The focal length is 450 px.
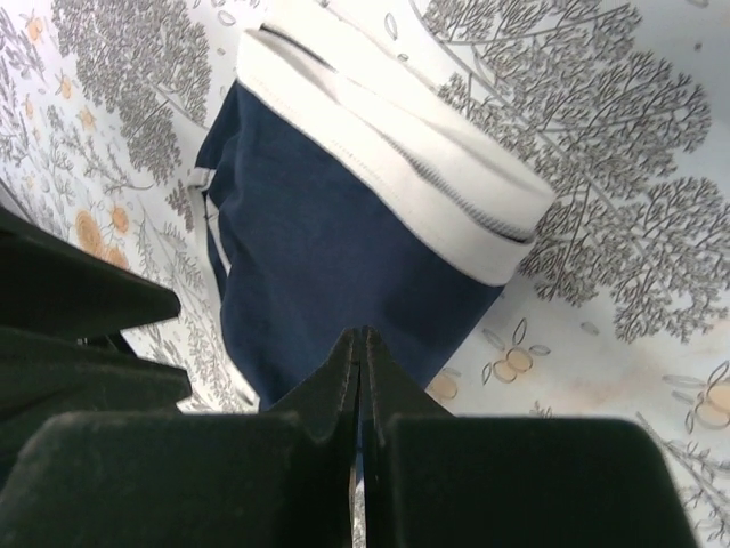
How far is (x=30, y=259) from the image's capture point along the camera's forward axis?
6.39 inches

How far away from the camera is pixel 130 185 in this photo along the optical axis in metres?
0.28

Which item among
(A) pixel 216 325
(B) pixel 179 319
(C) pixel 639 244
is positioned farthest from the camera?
(B) pixel 179 319

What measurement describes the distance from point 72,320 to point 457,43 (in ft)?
0.59

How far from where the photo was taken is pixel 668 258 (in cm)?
12.8

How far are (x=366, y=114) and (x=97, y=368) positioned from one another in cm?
12.4

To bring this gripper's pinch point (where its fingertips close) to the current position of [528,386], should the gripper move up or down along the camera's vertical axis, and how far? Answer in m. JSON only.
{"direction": "down", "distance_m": 0.021}

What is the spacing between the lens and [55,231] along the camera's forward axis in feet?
1.23

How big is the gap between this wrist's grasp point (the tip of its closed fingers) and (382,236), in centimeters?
3.8

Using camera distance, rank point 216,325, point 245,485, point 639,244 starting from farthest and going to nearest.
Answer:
point 216,325, point 639,244, point 245,485

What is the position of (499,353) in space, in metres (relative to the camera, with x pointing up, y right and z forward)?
(-0.028, 0.050, 0.168)

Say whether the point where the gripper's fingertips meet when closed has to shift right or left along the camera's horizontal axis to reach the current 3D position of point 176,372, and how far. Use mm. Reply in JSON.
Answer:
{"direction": "left", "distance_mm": 65}

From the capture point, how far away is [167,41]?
0.23m

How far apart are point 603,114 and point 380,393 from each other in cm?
10.3

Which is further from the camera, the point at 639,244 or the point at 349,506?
the point at 639,244

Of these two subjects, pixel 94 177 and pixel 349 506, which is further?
pixel 94 177

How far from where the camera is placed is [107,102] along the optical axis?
27.2 cm

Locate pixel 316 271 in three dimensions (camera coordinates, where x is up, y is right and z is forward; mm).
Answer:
(3, -20, 183)

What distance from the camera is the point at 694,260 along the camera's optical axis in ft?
0.41

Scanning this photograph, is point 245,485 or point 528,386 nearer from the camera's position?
point 245,485

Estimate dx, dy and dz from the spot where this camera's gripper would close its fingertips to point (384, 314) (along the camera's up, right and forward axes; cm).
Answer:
(0.6, 0.9, 2.1)

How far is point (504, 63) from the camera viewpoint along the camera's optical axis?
5.43 inches

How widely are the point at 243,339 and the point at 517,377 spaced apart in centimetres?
12.7

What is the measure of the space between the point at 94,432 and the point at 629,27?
14.7 cm

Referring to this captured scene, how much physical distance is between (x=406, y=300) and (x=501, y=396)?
0.178 ft

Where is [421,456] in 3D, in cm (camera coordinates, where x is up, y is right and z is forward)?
(-1.3, 0.4, 3.3)

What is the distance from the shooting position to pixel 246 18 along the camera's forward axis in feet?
0.63
